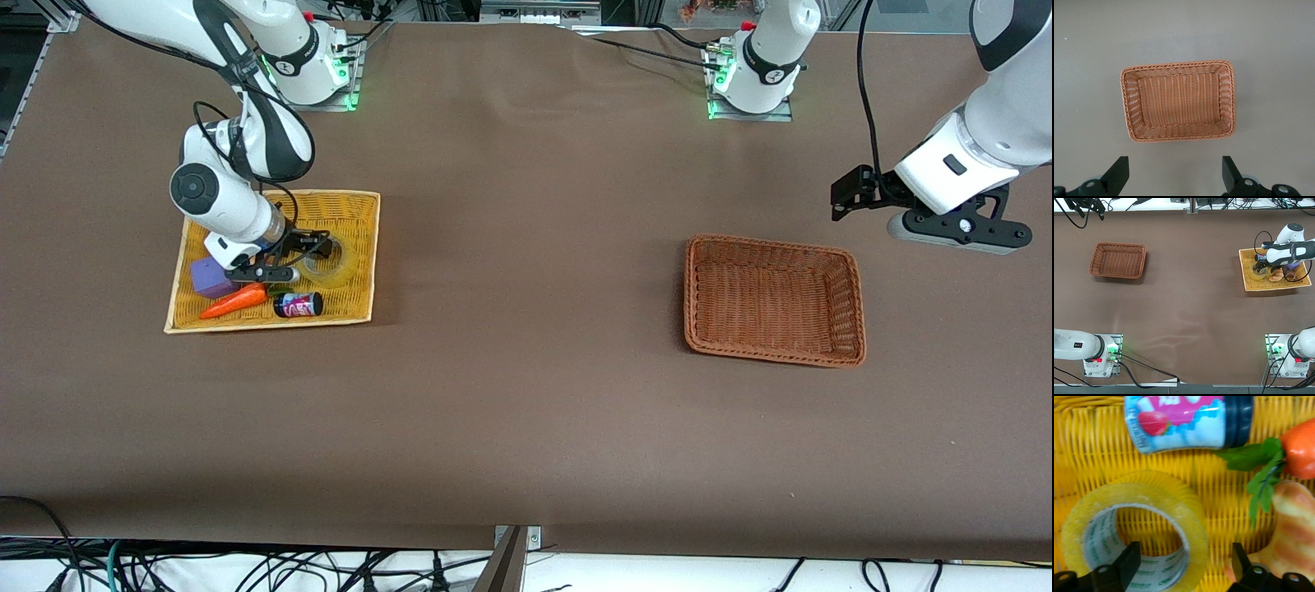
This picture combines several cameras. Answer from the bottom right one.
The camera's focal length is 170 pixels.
* **the striped croissant toy at (1297,524) vertical displacement from end effector boresight, wrist camera:** Up by 1.1 inches
* **lens-to-striped croissant toy at (1297,524) distance:** 5.7 inches
* **the striped croissant toy at (1297,524) lateral offset from jaws:** Right by 3.7 inches
